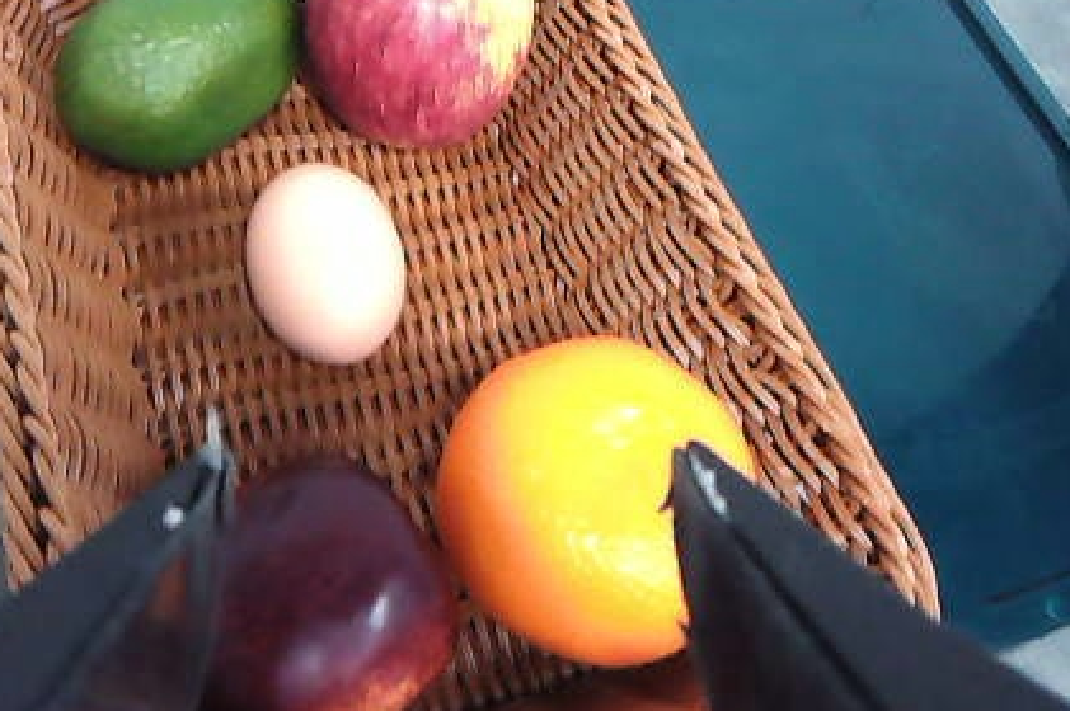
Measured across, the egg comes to 4.3 centimetres.
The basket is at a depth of 28.0 centimetres.
